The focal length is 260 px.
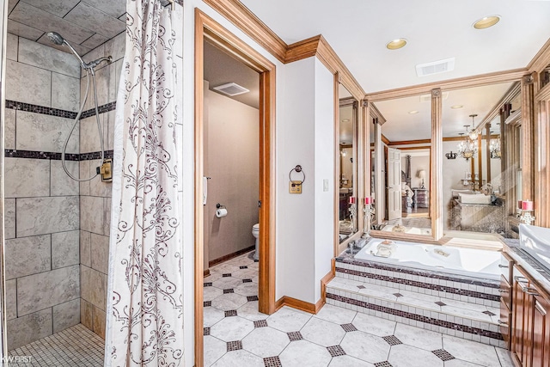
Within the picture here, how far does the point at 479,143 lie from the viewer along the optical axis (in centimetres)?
372

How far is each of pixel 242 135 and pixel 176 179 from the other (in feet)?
10.3

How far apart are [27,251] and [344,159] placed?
3.43m

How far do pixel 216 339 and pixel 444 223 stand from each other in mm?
3439

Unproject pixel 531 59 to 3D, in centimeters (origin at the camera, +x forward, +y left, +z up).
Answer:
(290, -286, 138)

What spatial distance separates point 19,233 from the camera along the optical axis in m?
1.99

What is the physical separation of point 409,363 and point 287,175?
5.77 ft

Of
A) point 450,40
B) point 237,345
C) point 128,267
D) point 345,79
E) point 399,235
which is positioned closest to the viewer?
point 128,267

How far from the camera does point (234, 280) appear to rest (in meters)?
3.31

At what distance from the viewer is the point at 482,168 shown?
368 centimetres

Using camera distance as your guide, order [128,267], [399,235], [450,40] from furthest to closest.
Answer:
[399,235], [450,40], [128,267]

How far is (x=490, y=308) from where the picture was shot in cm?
230

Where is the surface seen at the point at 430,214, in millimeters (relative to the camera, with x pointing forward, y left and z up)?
(3826, -2289, -454)

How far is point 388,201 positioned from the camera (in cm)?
436

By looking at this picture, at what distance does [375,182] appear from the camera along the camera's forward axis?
14.1 feet

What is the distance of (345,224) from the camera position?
366 cm

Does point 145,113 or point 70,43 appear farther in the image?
point 70,43

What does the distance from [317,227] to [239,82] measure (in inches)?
86.5

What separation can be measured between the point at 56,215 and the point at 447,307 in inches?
135

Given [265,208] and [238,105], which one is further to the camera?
[238,105]

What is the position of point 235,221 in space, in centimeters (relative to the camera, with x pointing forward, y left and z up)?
(432, 66, -63)

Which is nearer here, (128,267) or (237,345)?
(128,267)

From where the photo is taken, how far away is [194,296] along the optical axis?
5.55ft
